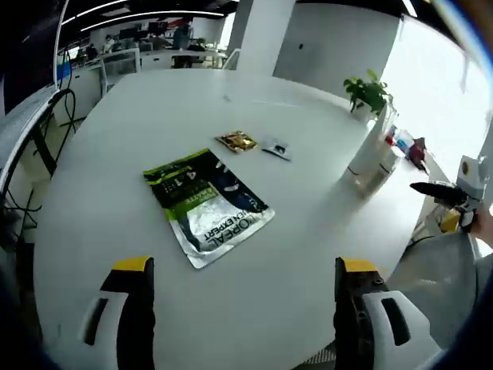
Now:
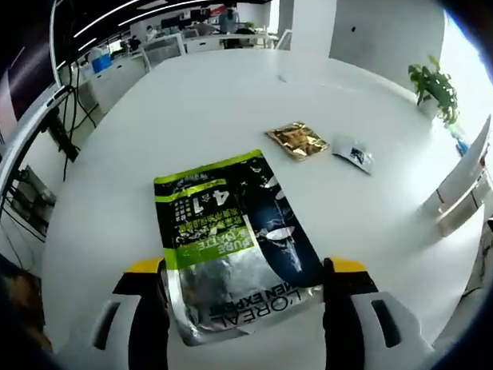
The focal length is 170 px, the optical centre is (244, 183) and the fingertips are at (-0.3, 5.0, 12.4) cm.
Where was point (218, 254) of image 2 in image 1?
[199, 203]
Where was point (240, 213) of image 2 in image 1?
[206, 181]
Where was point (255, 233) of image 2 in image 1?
[217, 189]
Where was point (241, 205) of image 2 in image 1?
[205, 177]
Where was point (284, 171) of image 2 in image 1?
[227, 159]
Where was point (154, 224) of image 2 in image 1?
[151, 198]
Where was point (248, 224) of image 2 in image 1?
[211, 185]
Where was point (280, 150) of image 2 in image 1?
[226, 148]
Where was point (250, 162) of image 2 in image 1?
[204, 155]
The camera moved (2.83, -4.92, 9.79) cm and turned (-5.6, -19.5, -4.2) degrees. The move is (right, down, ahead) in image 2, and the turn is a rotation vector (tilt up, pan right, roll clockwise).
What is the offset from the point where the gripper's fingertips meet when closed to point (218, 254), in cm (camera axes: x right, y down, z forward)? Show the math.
In image 1: (199, 203)
Lens distortion: small
Without the rotation = (199, 203) rotated by (5.6, 19.5, 4.2) degrees = (257, 185)
Shift in y = 185 - 254 = -69 px
Pixels from centre = 185 - 183 = 2 px
Depth = (focal length * move down - pixels from centre * move ahead) / shift = (170 * (-4.92) - 2 * 9.79) / (-69) = (-836.4 - 19.58) / (-69) = -855.98 / (-69) = 12.4 cm
Right of the camera ≈ -2.1 cm
Down from the camera ≈ 5.5 cm
Offset = (right, down, depth) - fingertips = (-2.1, 5.5, 12.4) - (-0.3, 5.0, 12.4) = (-1.8, 0.5, 0.0) cm
Between the fingers? yes
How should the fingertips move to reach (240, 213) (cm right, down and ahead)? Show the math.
In image 1: (206, 181)
Lens distortion: small
Without the rotation = (206, 181) rotated by (5.6, 19.5, 4.2) degrees = (265, 164)
Shift in y = 164 - 213 = -49 px
Pixels from centre = 164 - 183 = -19 px
Depth = (focal length * move down - pixels from centre * move ahead) / shift = (170 * (-4.92) - (-19) * 9.79) / (-49) = (-836.4 - (-186.01)) / (-49) = -650.39 / (-49) = 13.3 cm
Right of the camera = (x - centre x) * depth / focal length = (240 - 244) * 13.3 / 170 = -0.3 cm
Down from the camera = (y - centre y) * depth / focal length = (213 - 183) * 13.3 / 170 = 2.3 cm
Offset = (right, down, depth) - fingertips = (-0.3, 2.3, 13.3) - (-0.3, 5.0, 12.4) = (0.0, -2.7, 0.9) cm
Between the fingers? no
